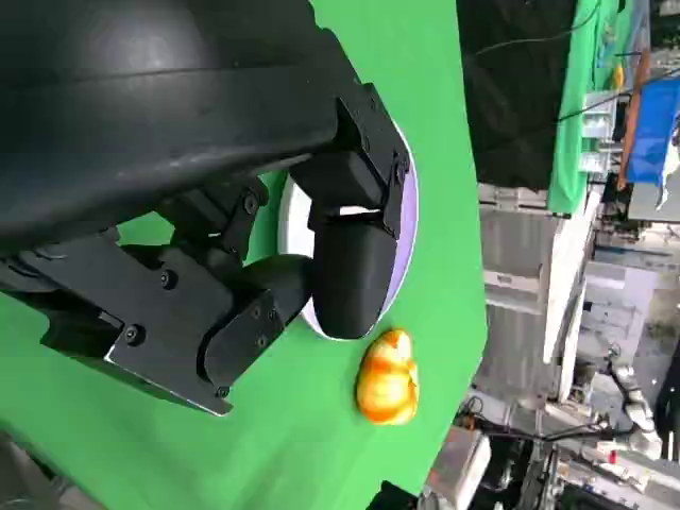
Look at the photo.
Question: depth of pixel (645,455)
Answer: Estimated at 2.085 metres.

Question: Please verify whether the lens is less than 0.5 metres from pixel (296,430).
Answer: Yes

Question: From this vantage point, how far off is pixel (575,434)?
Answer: About 2.165 metres.

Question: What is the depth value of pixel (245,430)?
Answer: Around 0.312 metres.

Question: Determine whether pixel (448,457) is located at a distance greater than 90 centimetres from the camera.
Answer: Yes

